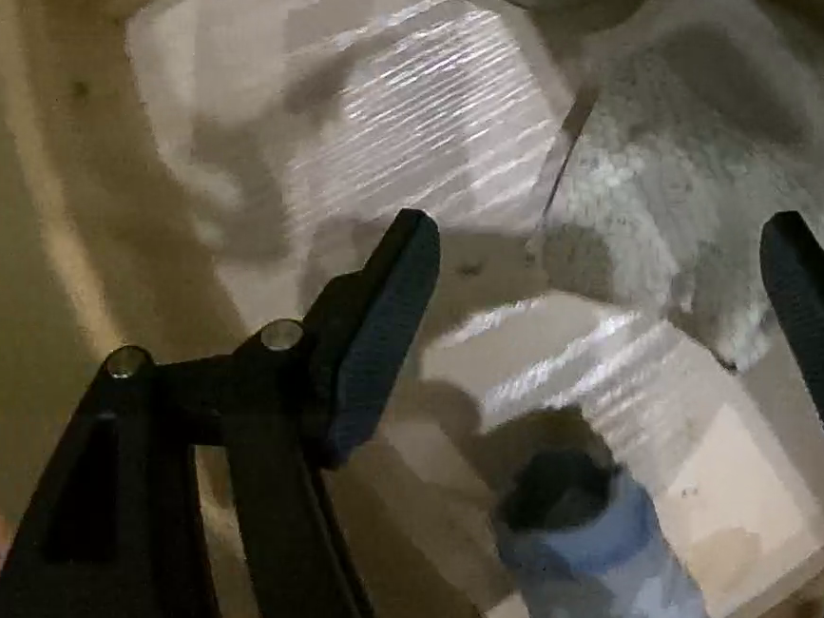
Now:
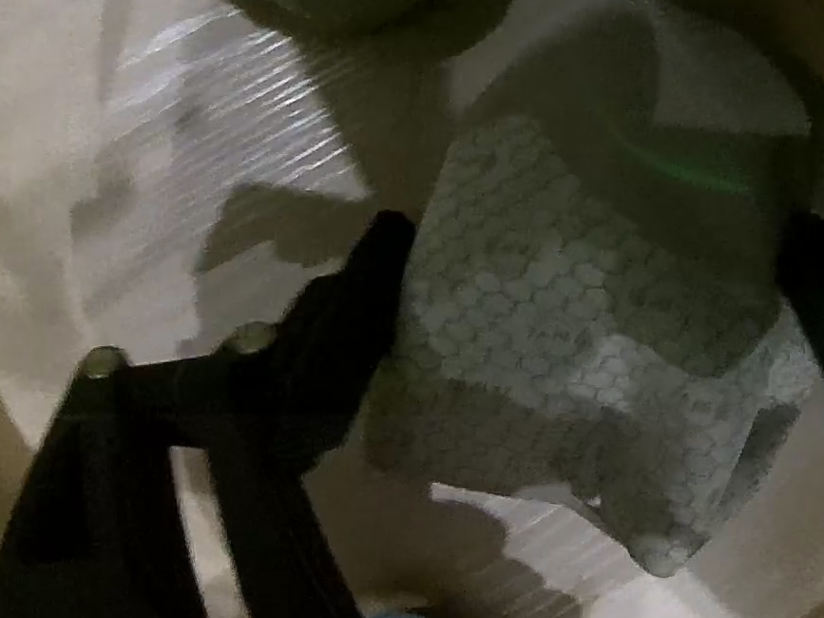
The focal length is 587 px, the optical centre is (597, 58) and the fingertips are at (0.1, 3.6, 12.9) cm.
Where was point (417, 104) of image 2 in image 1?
[589, 60]
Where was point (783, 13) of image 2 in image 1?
out of view
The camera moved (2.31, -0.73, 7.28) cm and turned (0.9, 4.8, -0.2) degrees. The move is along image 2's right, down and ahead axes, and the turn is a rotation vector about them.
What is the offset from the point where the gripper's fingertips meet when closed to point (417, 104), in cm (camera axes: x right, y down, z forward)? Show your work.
Match in image 1: (589, 60)
Lens distortion: small
Corrected for the turn = (589, 60) rotated by (-0.9, -4.8, 0.2) degrees = (540, 69)
Shift in x = 540 − 417 = 123 px
Pixels from centre = 540 − 597 = -57 px
Depth = (focal length × move right − pixels from centre × move ahead) / shift = (587 × 2.31 − (-57) × 7.28) / 123 = (1355.97 − (-414.96)) / 123 = 1770.93 / 123 = 14.4 cm
Right of the camera ≈ -4.6 cm
Down from the camera ≈ 1.2 cm
From the fingertips = (right, down, depth) − fingertips = (-4.6, 1.2, 14.4) − (0.1, 3.6, 12.9) = (-4.7, -2.4, 1.5) cm
Between the fingers? no
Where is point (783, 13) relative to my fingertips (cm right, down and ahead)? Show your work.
Match in image 1: out of view, so can't triangulate
Estimated depth ≈ 17.7 cm
Right of the camera ≈ 5.8 cm
Down from the camera ≈ -1.4 cm
From the fingertips = (right, down, depth) − fingertips = (5.8, -1.4, 17.7) − (0.1, 3.6, 12.9) = (5.7, -5.0, 4.8) cm
Between the fingers? no
